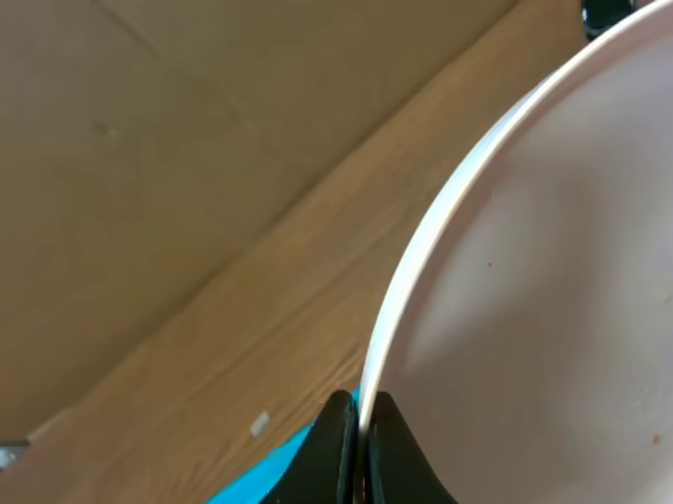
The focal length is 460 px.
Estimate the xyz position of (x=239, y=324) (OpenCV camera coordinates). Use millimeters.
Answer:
(-121, 91, 579)

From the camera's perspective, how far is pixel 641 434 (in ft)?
0.47

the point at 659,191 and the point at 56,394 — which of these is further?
the point at 56,394

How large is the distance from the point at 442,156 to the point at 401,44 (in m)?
0.14

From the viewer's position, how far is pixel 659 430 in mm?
145

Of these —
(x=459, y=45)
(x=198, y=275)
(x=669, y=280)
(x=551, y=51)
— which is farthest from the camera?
(x=198, y=275)

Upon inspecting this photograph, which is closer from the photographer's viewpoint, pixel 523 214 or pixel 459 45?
pixel 523 214

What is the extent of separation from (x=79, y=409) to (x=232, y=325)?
1.178 ft

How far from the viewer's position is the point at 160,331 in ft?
2.28

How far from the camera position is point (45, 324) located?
2.111ft

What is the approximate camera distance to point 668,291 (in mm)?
133

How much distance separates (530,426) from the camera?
0.413ft

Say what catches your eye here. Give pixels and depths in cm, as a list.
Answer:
- white plate (612, 252): 12.3 cm

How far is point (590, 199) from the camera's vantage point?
0.12 meters

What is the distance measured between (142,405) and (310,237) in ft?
1.09

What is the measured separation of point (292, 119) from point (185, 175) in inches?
5.63

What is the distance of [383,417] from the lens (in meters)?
0.08

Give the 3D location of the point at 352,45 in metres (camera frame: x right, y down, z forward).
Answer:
(0.018, -0.229, 0.504)
